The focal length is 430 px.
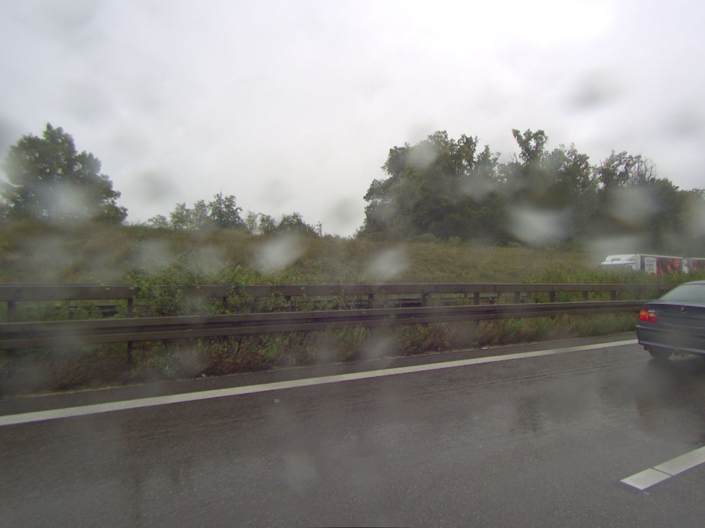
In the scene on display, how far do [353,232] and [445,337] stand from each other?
39.1m

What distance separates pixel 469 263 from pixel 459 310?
38.3m

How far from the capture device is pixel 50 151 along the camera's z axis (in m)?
41.7

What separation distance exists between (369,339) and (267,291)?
1.92m

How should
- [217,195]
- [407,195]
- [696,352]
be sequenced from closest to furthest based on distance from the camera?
[696,352] < [217,195] < [407,195]

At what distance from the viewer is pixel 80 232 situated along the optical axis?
31.8 metres

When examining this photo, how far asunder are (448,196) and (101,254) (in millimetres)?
53082

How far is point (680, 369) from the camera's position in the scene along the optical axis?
252 inches

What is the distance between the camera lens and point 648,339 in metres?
6.80

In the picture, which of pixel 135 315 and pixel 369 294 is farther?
pixel 369 294

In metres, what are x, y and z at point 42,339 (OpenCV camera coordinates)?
(-3.80, 0.90, 5.40)

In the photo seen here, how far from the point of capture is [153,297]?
20.9 ft

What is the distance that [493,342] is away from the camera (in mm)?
8877

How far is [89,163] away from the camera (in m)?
44.1

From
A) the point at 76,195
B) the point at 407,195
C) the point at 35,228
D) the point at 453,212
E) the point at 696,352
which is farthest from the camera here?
the point at 407,195

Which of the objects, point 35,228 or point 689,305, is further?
point 35,228

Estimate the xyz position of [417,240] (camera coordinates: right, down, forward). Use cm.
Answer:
(743, -255, 4938)

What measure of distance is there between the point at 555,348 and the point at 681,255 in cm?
4130

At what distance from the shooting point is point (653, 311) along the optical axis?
6800 millimetres

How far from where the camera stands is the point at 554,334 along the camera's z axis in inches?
394

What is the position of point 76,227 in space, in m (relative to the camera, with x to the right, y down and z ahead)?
(-20.03, -2.54, 31.94)

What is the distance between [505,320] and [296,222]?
182 feet
